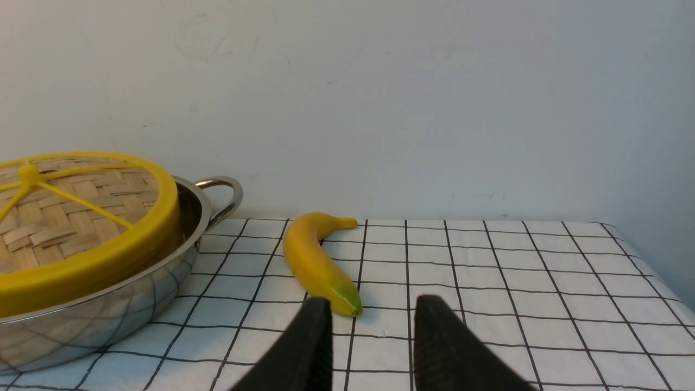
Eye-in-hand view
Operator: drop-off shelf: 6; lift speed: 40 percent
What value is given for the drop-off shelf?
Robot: 6
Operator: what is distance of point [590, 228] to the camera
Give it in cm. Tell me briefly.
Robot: Roughly 60.1 cm from the viewpoint.
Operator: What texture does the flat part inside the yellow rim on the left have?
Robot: A woven, basket-like texture
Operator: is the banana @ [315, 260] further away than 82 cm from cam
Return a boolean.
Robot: false
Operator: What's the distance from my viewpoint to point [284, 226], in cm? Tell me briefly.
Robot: Estimated at 59.1 cm.
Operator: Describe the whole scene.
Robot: A yellow banana lies on a white tiled surface with dark grid lines, in front of a plain pale wall. To the left is a shiny metal pot or bowl with a loop handle, with a yellow-rimmed woven item resting in it. The dark fingers of a gripper show at the bottom edge.
